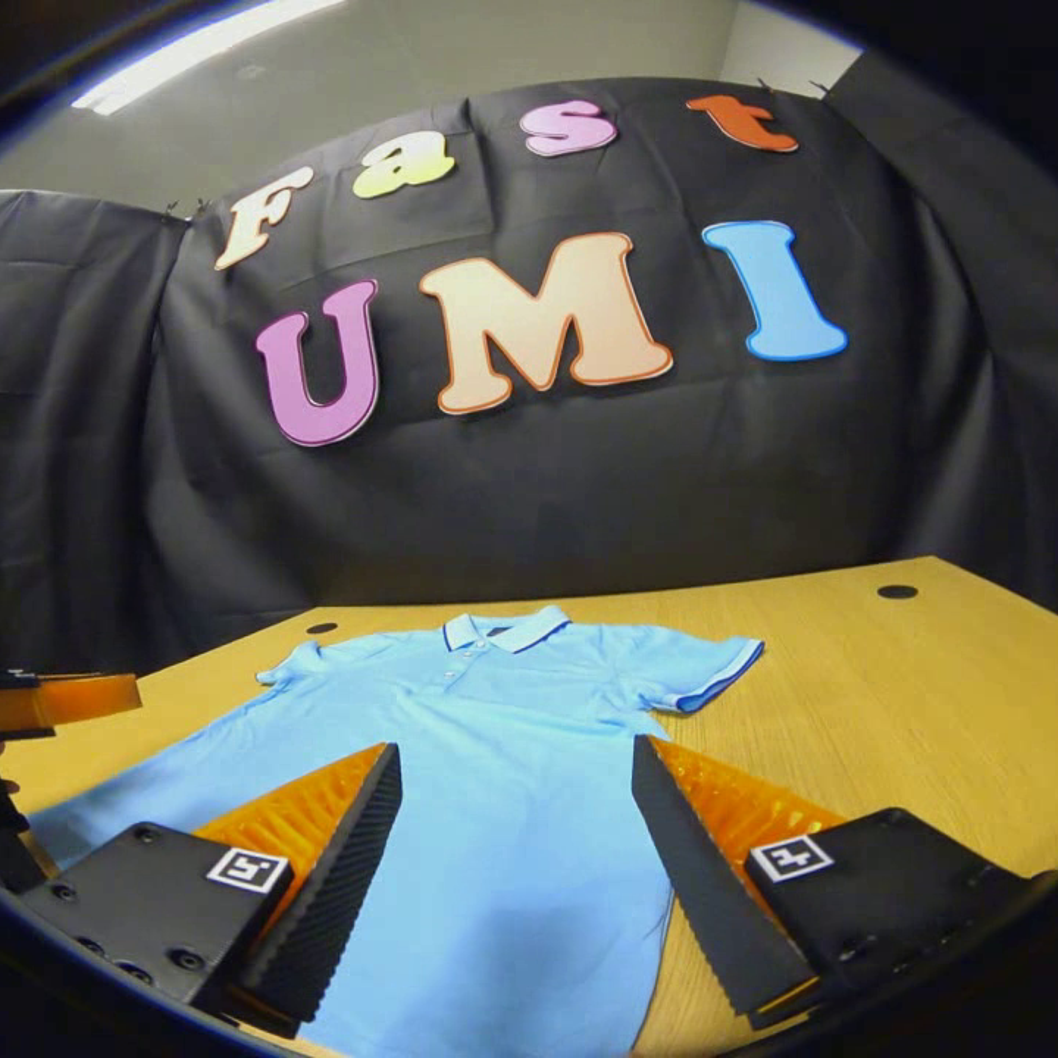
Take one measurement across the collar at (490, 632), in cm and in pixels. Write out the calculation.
True size ≈ 15.0 cm
Opposite edges: (444, 636), (561, 626)
Size in pixels = √((561 - 444)² + (636 - 626)²) = 117 px
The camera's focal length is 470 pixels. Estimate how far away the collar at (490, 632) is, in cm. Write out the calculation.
Depth = focal length × true size / size in pixels = 470 × 15.0 / 117 = 60.3 cm
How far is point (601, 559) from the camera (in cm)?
70.1
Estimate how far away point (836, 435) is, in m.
0.559
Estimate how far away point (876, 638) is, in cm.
36.6
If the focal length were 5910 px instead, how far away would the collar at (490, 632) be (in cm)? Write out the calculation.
Depth = focal length × true size / size in pixels = 5910 × 15.0 / 117 = 757.7 cm
